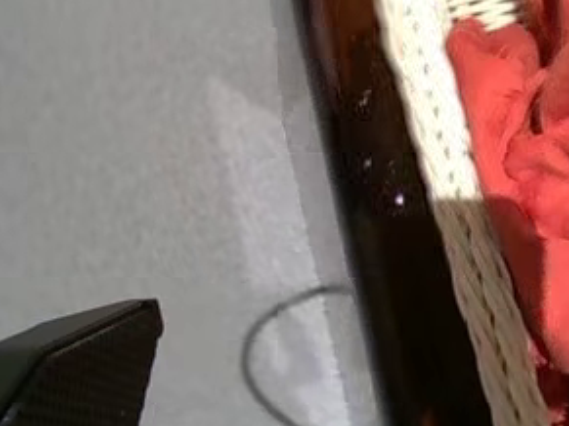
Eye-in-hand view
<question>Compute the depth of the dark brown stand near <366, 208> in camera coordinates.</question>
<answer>0.30 m</answer>
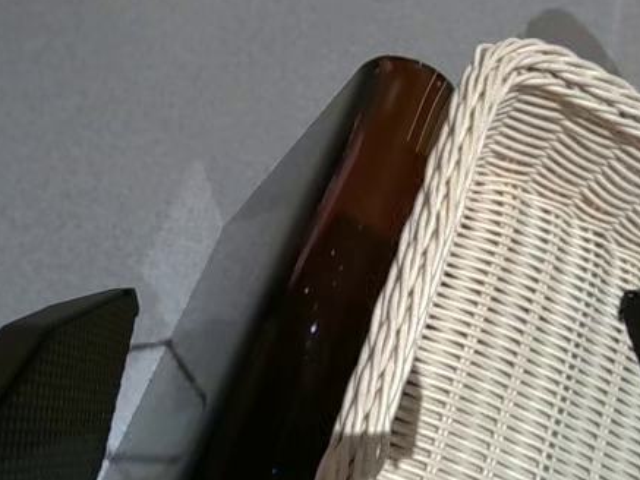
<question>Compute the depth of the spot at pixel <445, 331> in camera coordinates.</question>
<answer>0.24 m</answer>
